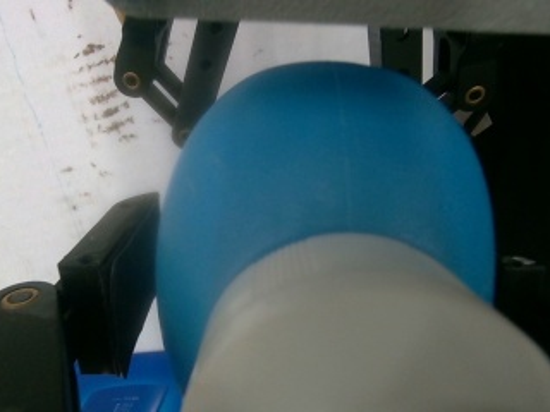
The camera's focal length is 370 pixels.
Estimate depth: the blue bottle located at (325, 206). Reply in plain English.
It's about 7.5 cm away.
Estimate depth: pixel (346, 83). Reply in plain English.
It's about 8.8 cm away.
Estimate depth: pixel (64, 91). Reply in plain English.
It's about 26.5 cm away.
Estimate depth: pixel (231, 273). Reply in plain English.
It's about 7.4 cm away.
